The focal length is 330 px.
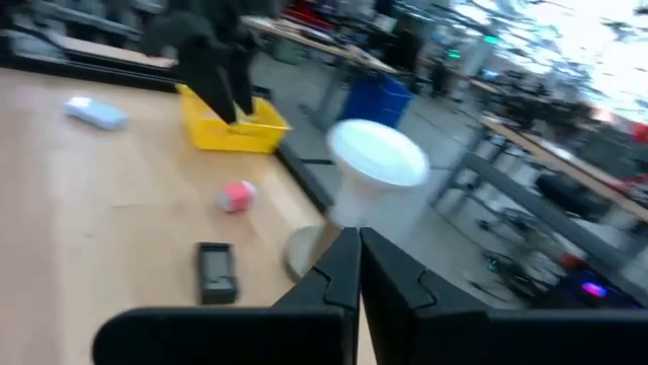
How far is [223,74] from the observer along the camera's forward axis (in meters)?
0.319

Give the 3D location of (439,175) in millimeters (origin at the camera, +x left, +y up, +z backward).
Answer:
(-1163, 80, -3312)

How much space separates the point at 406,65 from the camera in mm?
4484

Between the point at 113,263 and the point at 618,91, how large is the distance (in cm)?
524.8

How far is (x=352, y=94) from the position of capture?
10.927 feet

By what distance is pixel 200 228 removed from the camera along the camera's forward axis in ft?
1.195

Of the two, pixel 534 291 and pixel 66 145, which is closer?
pixel 66 145

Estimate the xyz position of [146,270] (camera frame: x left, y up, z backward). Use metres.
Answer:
(0.163, -0.079, -0.296)

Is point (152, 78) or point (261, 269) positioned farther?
point (152, 78)

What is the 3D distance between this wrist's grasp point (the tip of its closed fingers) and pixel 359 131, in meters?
0.203

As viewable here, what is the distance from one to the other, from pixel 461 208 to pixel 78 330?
2961 mm

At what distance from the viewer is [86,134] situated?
41.2 centimetres

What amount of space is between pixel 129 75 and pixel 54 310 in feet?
1.448

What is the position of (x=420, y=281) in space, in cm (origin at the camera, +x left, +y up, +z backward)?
(-2.0, -2.0, -6.8)

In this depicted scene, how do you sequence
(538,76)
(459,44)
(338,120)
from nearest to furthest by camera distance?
1. (338,120)
2. (538,76)
3. (459,44)

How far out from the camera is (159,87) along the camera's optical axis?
589 mm

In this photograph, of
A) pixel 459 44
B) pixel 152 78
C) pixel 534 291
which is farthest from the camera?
pixel 459 44

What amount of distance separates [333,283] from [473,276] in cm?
226.2

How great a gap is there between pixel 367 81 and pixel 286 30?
1126 millimetres

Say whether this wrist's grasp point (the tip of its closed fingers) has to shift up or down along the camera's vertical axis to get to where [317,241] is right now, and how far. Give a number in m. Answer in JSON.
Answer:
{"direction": "down", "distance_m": 0.045}

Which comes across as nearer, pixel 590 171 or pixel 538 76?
pixel 590 171

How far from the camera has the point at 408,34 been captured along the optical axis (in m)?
4.419

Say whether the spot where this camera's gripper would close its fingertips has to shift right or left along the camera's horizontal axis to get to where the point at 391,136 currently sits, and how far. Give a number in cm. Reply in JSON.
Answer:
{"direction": "right", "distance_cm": 5.2}

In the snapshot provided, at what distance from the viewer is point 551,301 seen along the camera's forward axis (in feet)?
6.384

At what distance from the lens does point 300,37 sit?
7.669 ft

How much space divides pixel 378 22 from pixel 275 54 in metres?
1.486

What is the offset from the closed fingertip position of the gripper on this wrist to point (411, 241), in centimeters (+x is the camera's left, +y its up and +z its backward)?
(-54.4, -35.2, -198.8)
